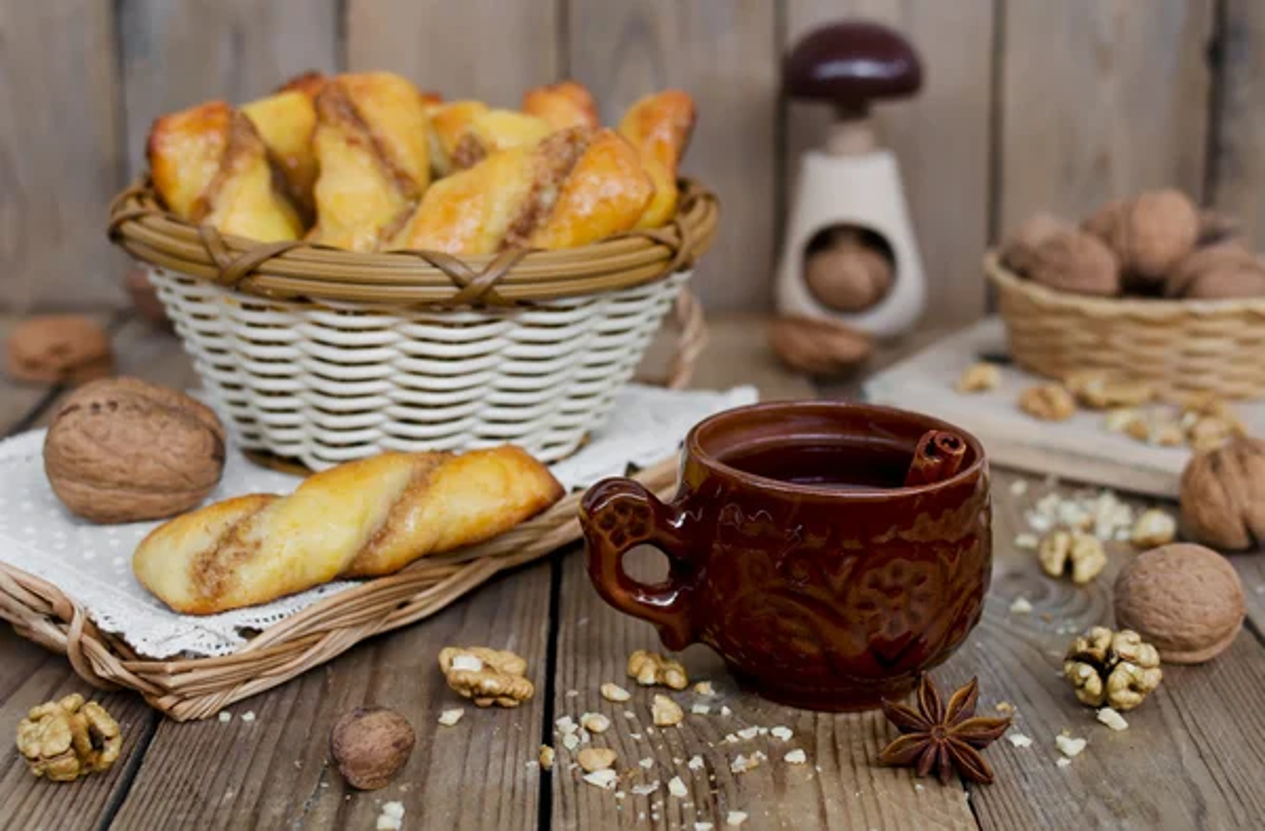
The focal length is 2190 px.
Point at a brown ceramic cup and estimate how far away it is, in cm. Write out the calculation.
Position in the image: (804, 549)
Opposite edges: (585, 532), (989, 566)
Apparent size = √((989 − 585)² + (566 − 532)²) = 405 px
Physical size ≈ 10.4 cm
Depth = focal length × physical size ÷ apparent size = 2190 × 10.4 ÷ 405 = 56.2 cm
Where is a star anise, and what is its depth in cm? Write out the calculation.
Position in the image: (943, 732)
Opposite edges: (888, 720), (1000, 737)
Apparent size = √((1000 − 888)² + (737 − 720)²) = 113 px
Physical size ≈ 2.9 cm
Depth = focal length × physical size ÷ apparent size = 2190 × 2.9 ÷ 113 = 56.2 cm
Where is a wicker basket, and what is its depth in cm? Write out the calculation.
Position in the image: (414, 334)
Opposite edges: (178, 330), (701, 338)
Apparent size = √((701 − 178)² + (338 − 330)²) = 523 px
Physical size ≈ 15.8 cm
Depth = focal length × physical size ÷ apparent size = 2190 × 15.8 ÷ 523 = 66.2 cm
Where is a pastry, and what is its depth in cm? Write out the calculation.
Position in the image: (340, 526)
Opposite edges: (138, 576), (551, 475)
Apparent size = √((551 − 138)² + (576 − 475)²) = 425 px
Physical size ≈ 11.9 cm
Depth = focal length × physical size ÷ apparent size = 2190 × 11.9 ÷ 425 = 61.3 cm
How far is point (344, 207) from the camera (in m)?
0.675
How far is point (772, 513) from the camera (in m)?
0.552
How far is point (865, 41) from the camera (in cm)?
88.3
